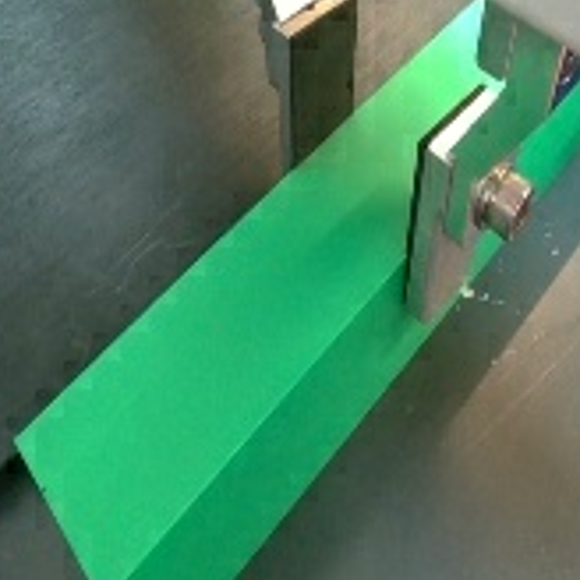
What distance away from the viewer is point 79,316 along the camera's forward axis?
160mm

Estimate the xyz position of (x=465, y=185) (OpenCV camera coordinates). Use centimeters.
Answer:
(3.4, -1.5, 10.5)

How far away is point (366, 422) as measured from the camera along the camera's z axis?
0.149m

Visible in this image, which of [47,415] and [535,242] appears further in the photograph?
[535,242]

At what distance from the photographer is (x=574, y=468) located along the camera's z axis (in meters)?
0.133

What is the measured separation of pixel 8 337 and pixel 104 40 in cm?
6.9

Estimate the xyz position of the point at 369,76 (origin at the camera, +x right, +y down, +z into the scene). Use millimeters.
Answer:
(29, -57, 199)

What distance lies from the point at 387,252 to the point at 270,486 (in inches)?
1.89

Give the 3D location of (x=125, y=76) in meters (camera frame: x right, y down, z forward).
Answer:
(-0.048, -0.047, 0.169)

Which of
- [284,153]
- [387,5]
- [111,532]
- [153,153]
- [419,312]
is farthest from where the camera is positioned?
[387,5]

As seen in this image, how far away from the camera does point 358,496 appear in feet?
0.456

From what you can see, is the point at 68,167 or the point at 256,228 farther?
the point at 68,167

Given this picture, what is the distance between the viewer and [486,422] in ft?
0.471

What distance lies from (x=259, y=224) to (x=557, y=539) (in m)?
0.091

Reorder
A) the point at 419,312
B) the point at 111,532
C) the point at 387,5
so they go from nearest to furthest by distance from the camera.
1. the point at 111,532
2. the point at 419,312
3. the point at 387,5

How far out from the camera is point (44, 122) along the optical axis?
0.528 ft

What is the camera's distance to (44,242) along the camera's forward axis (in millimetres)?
158

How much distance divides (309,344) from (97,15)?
10.3 centimetres

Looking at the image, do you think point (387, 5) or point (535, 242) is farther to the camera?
point (387, 5)

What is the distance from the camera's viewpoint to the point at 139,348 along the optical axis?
0.398ft

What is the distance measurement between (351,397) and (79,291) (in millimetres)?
80

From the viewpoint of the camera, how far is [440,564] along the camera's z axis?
127 mm

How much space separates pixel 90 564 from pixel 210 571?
29 millimetres
